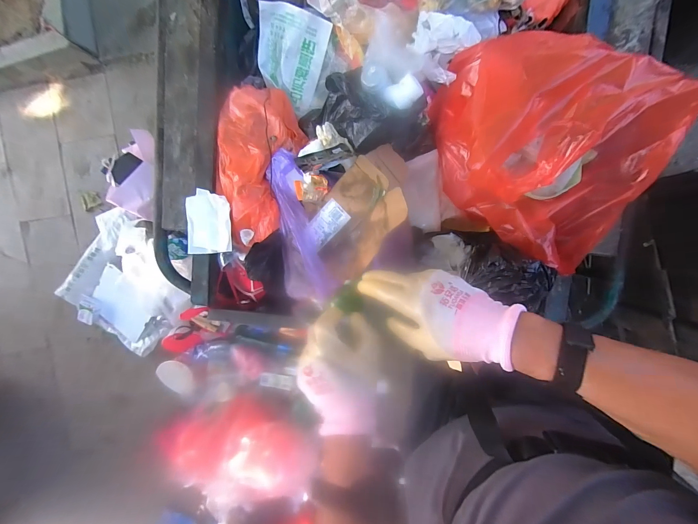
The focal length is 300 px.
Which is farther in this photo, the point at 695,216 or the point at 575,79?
the point at 695,216

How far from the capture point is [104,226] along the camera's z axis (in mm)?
1395

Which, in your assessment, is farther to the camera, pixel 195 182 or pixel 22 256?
pixel 22 256

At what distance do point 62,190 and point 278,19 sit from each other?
1534 mm

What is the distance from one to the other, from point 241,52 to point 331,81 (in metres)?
0.29

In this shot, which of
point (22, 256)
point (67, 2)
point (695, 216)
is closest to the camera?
point (695, 216)

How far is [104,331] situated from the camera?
59.60 inches

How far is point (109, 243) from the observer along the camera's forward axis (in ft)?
4.37

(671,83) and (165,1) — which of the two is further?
(165,1)

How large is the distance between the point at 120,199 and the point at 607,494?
1376 mm

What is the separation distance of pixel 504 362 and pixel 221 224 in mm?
531

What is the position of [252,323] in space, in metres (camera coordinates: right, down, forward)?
(-0.406, 0.257, 1.255)

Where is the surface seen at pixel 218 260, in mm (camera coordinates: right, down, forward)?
(-268, -2, 612)

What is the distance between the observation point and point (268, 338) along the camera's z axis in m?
1.30

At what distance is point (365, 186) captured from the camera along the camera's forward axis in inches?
20.06

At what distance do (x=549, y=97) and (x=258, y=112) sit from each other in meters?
0.48

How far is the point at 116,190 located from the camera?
3.462ft

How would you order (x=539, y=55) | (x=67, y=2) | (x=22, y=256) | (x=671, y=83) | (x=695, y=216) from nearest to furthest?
(x=671, y=83)
(x=539, y=55)
(x=695, y=216)
(x=67, y=2)
(x=22, y=256)

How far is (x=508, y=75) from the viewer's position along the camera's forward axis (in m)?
0.43

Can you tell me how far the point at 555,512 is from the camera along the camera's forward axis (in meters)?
0.23

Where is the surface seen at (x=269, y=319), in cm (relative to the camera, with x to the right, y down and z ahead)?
(-33.6, 24.2, 125.8)

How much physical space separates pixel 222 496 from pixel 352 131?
4.662 ft

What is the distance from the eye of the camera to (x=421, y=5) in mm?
488
